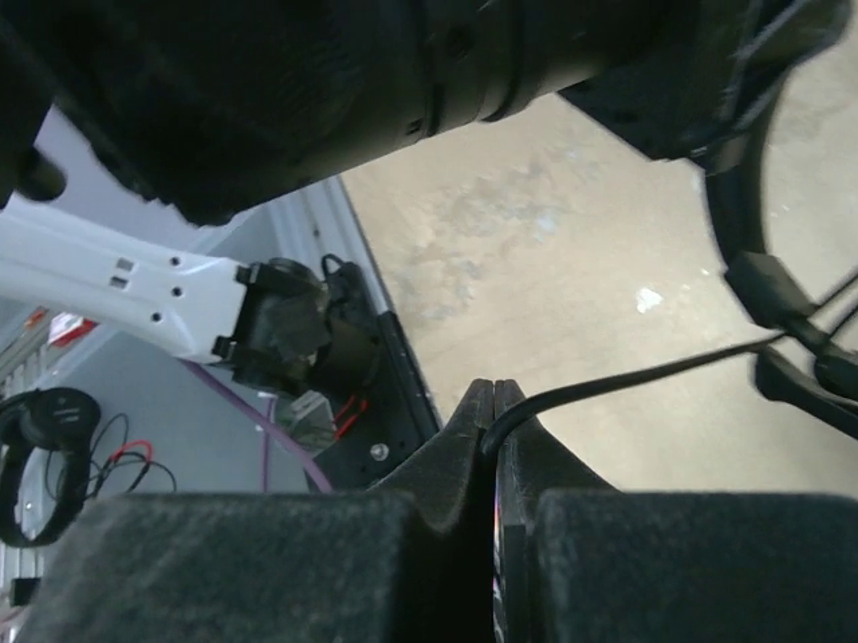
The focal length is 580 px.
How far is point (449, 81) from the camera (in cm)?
10.5
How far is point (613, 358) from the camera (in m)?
0.403
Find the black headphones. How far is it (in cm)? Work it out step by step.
Position in the image: (44, 418)
Edges: (44, 545), (47, 391)
Span in pixels = √((47 - 44)² + (545 - 391)²) = 154 px
True span ≈ 16.3 cm
Distance = focal length × true span / span in pixels = 580 × 16.3 / 154 = 61.4 cm
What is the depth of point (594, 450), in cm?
38.9
